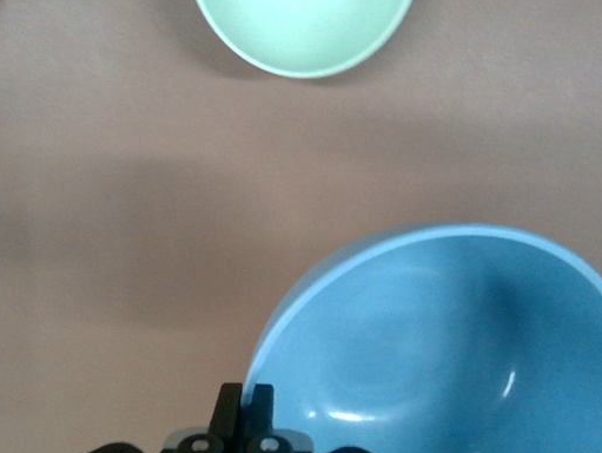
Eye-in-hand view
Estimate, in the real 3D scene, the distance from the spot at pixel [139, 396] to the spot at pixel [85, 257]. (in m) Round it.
Best guess: 0.14m.

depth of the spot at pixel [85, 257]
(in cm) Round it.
Depth: 36cm.

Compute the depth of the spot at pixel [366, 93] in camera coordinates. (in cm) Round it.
It's 35cm away.

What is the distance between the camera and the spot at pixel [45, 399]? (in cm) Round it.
The spot at pixel [45, 399] sits about 39cm away.

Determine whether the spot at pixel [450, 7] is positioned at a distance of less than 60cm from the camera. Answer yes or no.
Yes.

